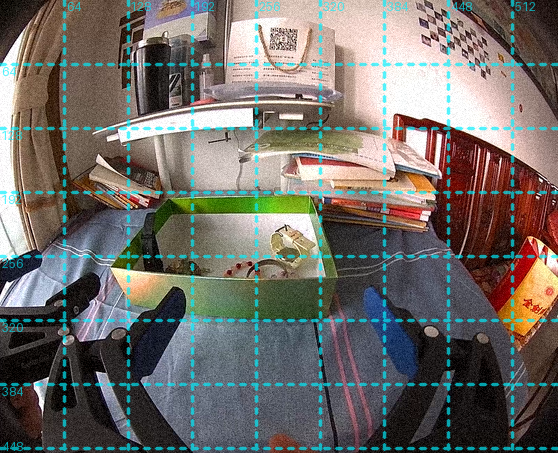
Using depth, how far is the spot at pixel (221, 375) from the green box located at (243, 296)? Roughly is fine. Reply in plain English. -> The 3D distance between the spot at pixel (221, 375) and the green box located at (243, 296) comes to 9 centimetres.
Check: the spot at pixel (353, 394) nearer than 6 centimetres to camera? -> nope
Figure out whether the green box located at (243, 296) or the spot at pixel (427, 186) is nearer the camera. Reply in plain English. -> Weighing the spot at pixel (427, 186) against the green box located at (243, 296) for camera distance, the nearer is the green box located at (243, 296).
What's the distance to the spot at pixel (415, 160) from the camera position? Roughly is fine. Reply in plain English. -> As far as I can tell, the spot at pixel (415, 160) is 32 centimetres from the camera.
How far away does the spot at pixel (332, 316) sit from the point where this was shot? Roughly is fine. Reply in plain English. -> The range from the camera to the spot at pixel (332, 316) is 24 centimetres.
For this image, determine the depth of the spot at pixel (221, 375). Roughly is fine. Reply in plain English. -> The spot at pixel (221, 375) lies at roughly 18 centimetres from the camera.
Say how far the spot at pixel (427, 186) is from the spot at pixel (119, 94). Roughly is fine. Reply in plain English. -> The spot at pixel (427, 186) and the spot at pixel (119, 94) sit about 89 centimetres from each other.
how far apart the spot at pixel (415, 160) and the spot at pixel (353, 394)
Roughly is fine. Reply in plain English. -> The segment joining the spot at pixel (415, 160) and the spot at pixel (353, 394) has a length of 38 centimetres.
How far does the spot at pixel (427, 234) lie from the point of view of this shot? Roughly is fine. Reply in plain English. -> The spot at pixel (427, 234) lies at roughly 39 centimetres from the camera.
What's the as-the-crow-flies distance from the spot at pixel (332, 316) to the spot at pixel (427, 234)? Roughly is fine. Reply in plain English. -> Straight-line distance, the spot at pixel (332, 316) to the spot at pixel (427, 234): 32 centimetres.
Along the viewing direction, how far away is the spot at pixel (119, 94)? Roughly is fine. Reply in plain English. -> The camera's distance to the spot at pixel (119, 94) comes out to 45 centimetres.
